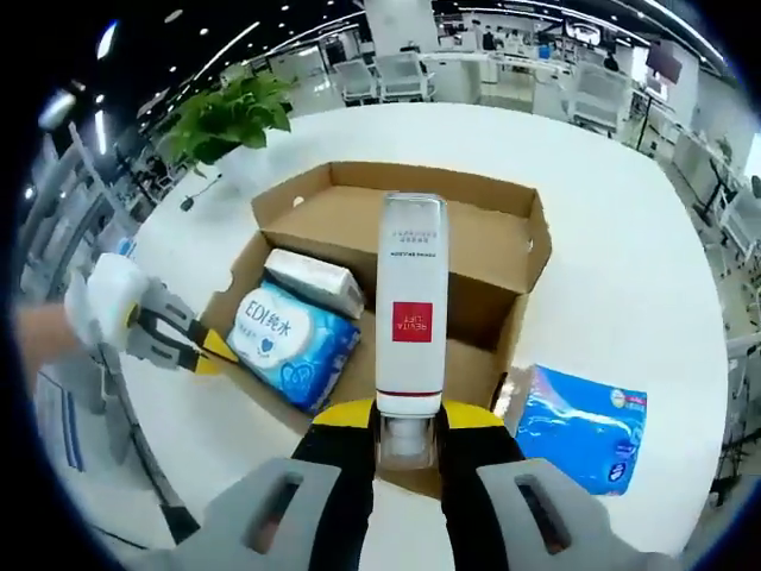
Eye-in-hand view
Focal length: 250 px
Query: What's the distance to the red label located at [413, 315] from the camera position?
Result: 4 inches
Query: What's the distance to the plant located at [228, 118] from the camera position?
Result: 14 inches
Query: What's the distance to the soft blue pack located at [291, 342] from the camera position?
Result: 8 inches
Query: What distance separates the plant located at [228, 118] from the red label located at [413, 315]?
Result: 24 inches
